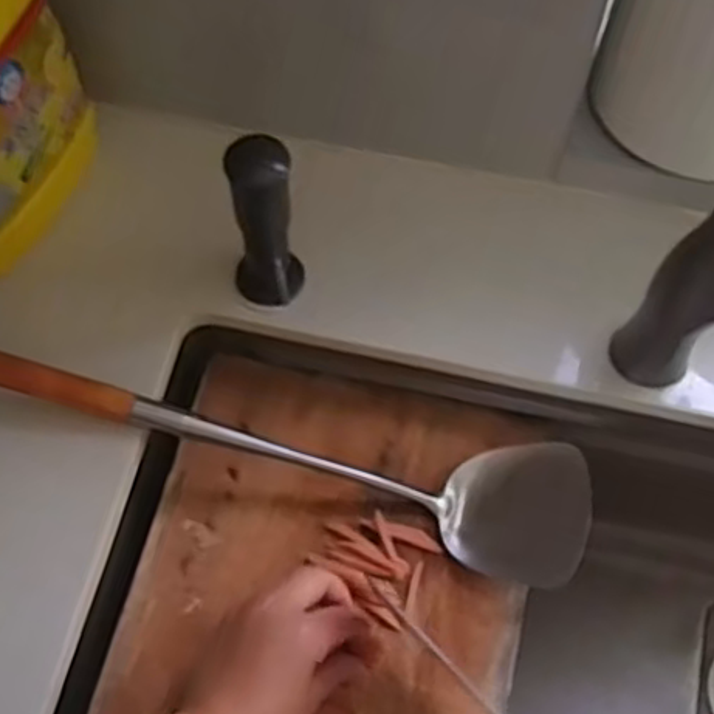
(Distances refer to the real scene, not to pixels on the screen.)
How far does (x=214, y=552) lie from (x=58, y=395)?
0.142m

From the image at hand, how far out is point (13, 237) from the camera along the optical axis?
62.0 cm

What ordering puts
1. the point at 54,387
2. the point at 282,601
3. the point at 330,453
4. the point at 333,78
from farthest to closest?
1. the point at 333,78
2. the point at 330,453
3. the point at 54,387
4. the point at 282,601

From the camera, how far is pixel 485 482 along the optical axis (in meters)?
0.589

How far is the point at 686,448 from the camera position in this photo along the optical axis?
0.639 meters

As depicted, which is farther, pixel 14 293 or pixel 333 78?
pixel 333 78

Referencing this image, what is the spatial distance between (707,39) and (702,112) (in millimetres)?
43

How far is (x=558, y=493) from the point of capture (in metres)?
0.574

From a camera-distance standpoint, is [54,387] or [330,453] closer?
[54,387]

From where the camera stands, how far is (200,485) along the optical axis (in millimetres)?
620

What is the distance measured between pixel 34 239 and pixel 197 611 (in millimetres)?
279

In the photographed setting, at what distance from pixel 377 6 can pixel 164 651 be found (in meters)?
0.474

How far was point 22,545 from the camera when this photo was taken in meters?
0.605

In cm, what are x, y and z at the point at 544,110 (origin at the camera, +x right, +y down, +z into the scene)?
(13.7, -17.9, 68.7)

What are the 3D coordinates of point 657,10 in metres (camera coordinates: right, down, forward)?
(0.174, -0.200, 0.549)

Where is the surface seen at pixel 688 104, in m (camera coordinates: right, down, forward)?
(0.199, -0.150, 0.563)

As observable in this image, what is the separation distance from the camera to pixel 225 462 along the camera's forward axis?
62.9 centimetres

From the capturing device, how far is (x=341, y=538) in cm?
59.8

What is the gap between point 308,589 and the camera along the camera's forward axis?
52.1cm

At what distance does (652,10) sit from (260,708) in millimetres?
453

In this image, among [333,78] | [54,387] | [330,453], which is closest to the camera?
[54,387]

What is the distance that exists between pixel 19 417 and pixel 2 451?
0.025 metres

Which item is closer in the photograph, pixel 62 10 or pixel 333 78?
pixel 62 10
